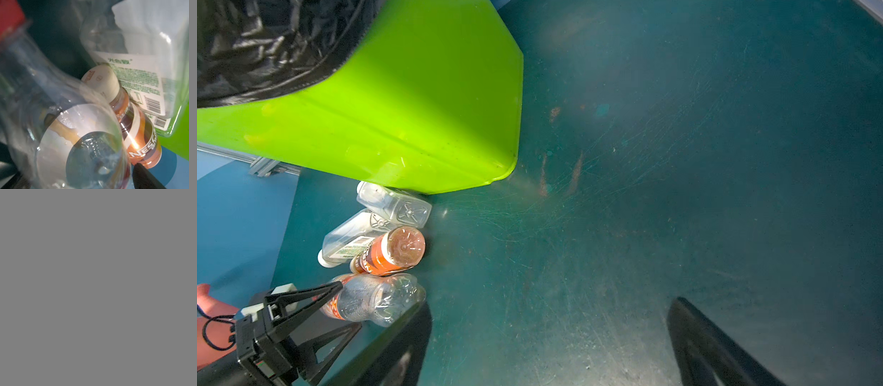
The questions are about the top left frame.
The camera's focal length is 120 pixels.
> wrist camera: gripper needs up or down to point at the coffee bottle seen at x=132, y=129?
Up.
> Give the along-axis distance from the fingertip plane to the coffee bottle seen at x=132, y=129. [meters]
Approx. 0.024 metres.
> Looking at the gripper, is the coffee bottle seen at x=132, y=129 off to its left or its right?
Right.
